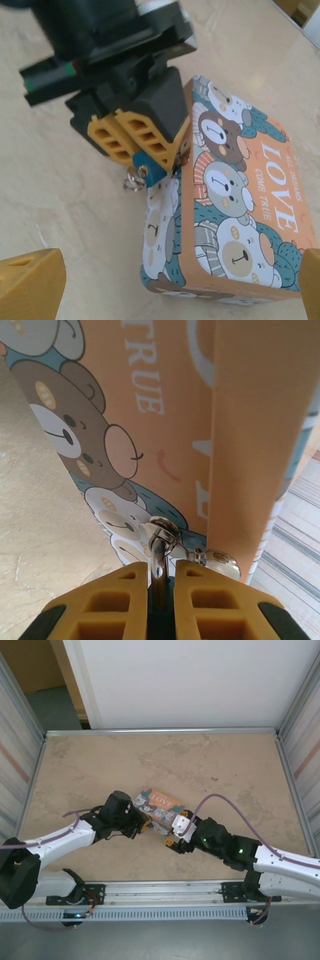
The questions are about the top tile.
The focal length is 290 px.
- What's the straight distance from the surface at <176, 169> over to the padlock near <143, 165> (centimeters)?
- My estimate is 3.0 cm.
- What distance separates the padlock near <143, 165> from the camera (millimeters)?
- That's 192 mm.
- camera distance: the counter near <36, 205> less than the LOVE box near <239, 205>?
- no
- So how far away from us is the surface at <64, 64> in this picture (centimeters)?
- Maybe 15.8 cm.
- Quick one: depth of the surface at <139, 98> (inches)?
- Looks like 6.2 in.
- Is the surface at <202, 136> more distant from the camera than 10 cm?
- yes
